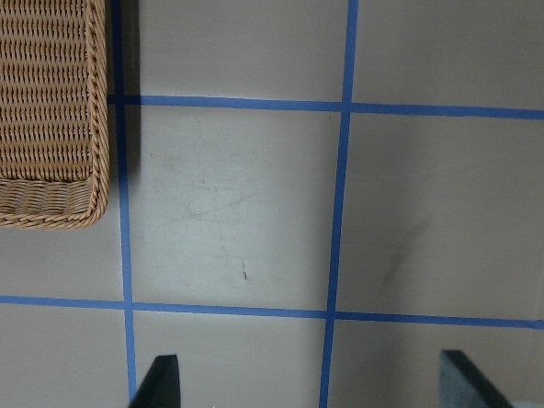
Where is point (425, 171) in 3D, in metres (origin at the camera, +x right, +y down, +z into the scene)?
(0.164, -0.035, 0.455)

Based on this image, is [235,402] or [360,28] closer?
[360,28]

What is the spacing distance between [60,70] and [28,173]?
116 millimetres

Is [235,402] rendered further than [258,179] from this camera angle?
Yes

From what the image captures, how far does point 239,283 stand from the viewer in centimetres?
49.2

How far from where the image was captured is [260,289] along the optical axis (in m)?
0.493

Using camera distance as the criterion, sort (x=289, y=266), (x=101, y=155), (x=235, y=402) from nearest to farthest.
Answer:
(x=101, y=155) → (x=289, y=266) → (x=235, y=402)

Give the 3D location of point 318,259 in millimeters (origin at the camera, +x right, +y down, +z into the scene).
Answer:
(53, 63, 482)

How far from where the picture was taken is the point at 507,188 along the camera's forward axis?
0.455 m

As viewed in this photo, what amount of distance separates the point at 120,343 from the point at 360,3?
466 millimetres

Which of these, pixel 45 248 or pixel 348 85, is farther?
pixel 45 248

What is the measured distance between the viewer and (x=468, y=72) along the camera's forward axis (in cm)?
43.1

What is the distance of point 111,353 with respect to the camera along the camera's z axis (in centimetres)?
51.9

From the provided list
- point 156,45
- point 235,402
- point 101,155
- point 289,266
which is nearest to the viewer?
point 101,155

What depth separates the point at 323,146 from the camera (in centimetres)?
45.3

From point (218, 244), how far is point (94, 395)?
0.260 m

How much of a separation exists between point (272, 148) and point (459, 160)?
7.82 inches

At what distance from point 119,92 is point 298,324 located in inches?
12.89

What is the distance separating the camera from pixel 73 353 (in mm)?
521

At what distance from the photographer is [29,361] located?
52.6cm

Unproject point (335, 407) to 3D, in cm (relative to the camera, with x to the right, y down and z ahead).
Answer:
(7.9, 25.3, 52.5)

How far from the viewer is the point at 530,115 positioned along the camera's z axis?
1.435 feet

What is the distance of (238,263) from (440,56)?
306 millimetres
